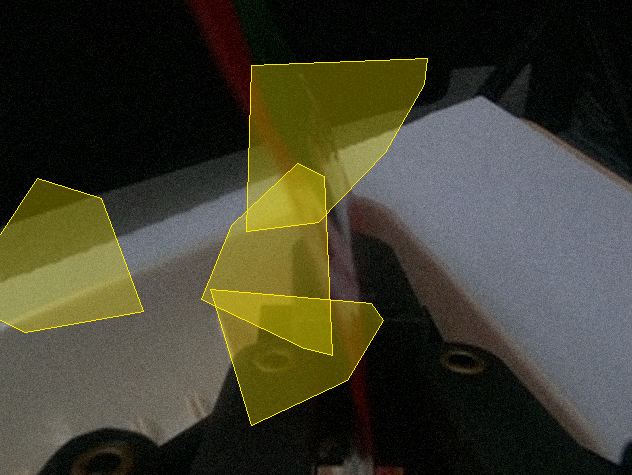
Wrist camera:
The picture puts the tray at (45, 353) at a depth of 0.183 metres.
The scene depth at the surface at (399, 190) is 0.340 metres.
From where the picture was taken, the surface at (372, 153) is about 0.372 metres away.
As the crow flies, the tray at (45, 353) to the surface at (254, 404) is 0.150 metres.
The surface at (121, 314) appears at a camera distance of 0.188 metres.
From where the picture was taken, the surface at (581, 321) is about 0.257 metres away.
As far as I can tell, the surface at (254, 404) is 0.064 metres from the camera.
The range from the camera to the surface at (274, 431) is 0.060 metres.
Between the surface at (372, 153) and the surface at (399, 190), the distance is 0.045 metres.
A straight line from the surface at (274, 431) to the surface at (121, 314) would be 0.144 metres long.
